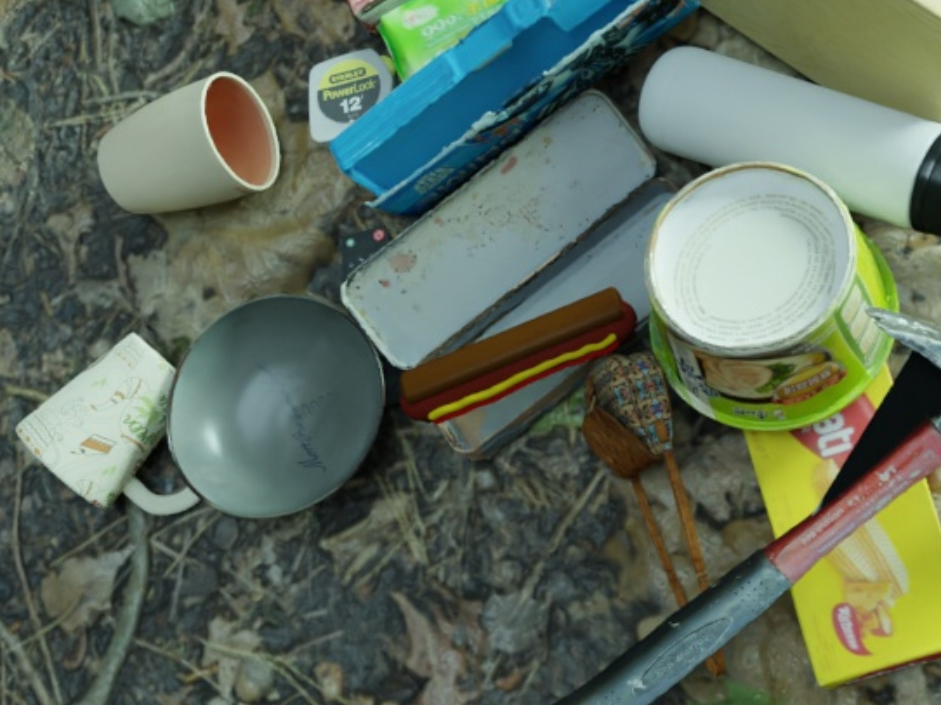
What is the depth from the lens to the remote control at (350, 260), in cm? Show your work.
Edge pixels: (377, 224), (390, 409)
Real size across the line of sight ≈ 12.4 cm
Apparent size = √((390 − 377)² + (409 − 224)²) = 185 px
Focal length ≈ 1590 px
Depth = focal length × real size ÷ apparent size = 1590 × 12.4 ÷ 185 = 106.6 cm
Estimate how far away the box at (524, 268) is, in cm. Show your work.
Edge pixels: (386, 361), (655, 155)
Real size across the line of sight ≈ 21.7 cm
Apparent size = √((655 − 386)² + (361 − 155)²) = 339 px
Depth = focal length × real size ÷ apparent size = 1590 × 21.7 ÷ 339 = 101.8 cm
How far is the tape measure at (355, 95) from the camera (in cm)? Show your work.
Edge pixels: (309, 129), (389, 64)
Real size across the line of sight ≈ 7.2 cm
Apparent size = √((389 − 309)² + (129 − 64)²) = 103 px
Depth = focal length × real size ÷ apparent size = 1590 × 7.2 ÷ 103 = 111.1 cm
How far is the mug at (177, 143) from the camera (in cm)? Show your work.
Edge pixels: (102, 184), (272, 118)
Real size across the line of sight ≈ 12.8 cm
Apparent size = √((272 − 102)² + (184 − 118)²) = 182 px
Depth = focal length × real size ÷ apparent size = 1590 × 12.8 ÷ 182 = 111.8 cm
